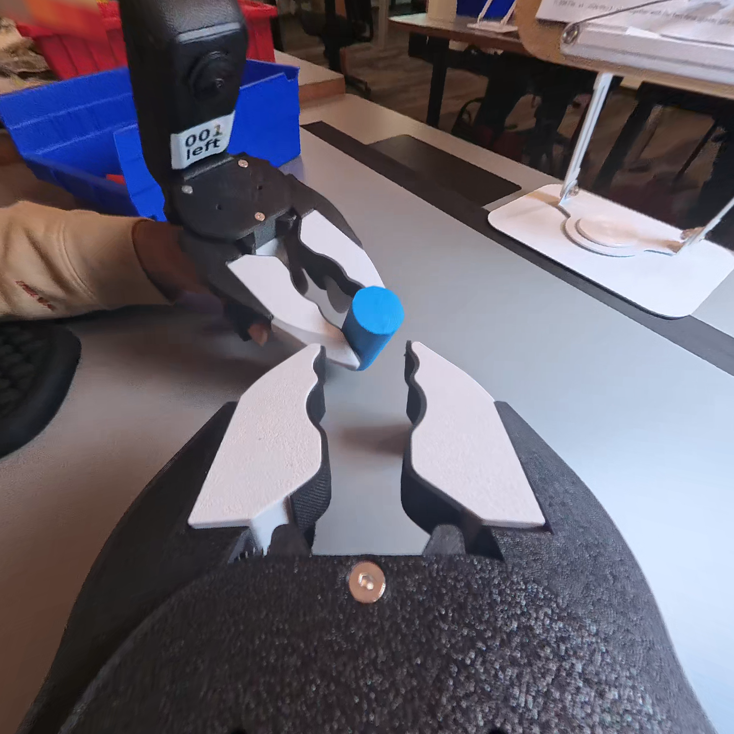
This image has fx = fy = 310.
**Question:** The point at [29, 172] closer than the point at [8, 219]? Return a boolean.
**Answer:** False

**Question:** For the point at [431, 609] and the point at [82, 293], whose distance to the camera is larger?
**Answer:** point at [82, 293]

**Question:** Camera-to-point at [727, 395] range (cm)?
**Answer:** 23.4

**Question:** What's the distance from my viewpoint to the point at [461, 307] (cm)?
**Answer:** 29.0

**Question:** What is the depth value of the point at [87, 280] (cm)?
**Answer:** 23.6

